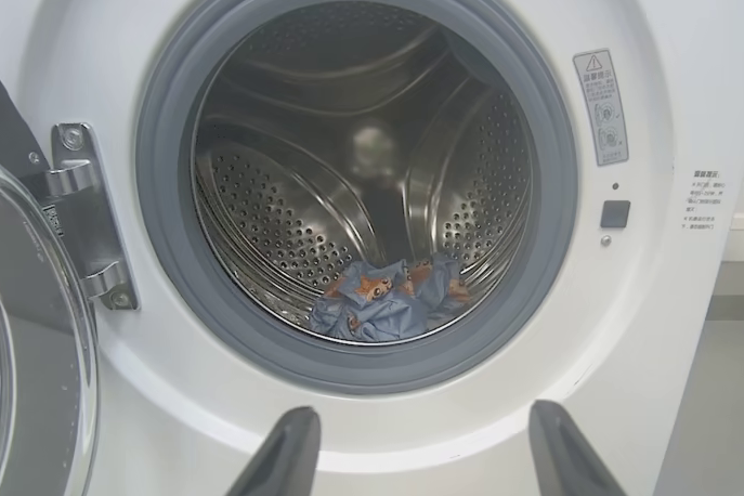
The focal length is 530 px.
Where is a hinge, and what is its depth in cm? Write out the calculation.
Position in the image: (70, 190)
Opposite edges: (52, 130), (98, 298)
Span in pixels = sqrt((98 - 52)^2 + (298 - 130)^2) = 174 px
Actual span ≈ 11.0 cm
Distance from the camera = focal length * actual span / span in pixels = 530 * 11.0 / 174 = 33.5 cm
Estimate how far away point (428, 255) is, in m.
0.65
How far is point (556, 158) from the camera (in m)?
0.37
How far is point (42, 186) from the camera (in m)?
0.31
